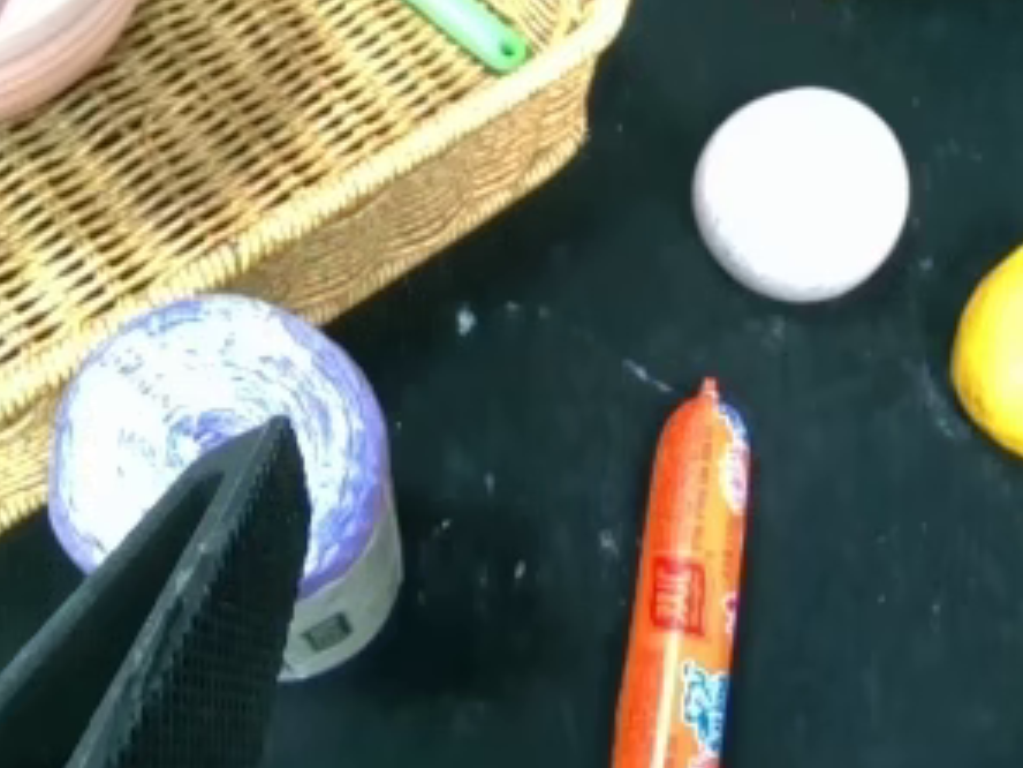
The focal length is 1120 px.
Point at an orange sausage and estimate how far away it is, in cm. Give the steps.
Pixel: (679, 690)
Edge pixels: (620, 694), (726, 708)
Size in pixels = sqrt((726 - 620)**2 + (708 - 694)**2) = 107 px
Actual size ~ 2.9 cm
Depth = focal length * actual size / size in pixels = 1120 * 2.9 / 107 = 30.4 cm
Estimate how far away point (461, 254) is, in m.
0.355
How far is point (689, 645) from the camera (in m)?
0.306
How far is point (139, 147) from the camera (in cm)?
33.6
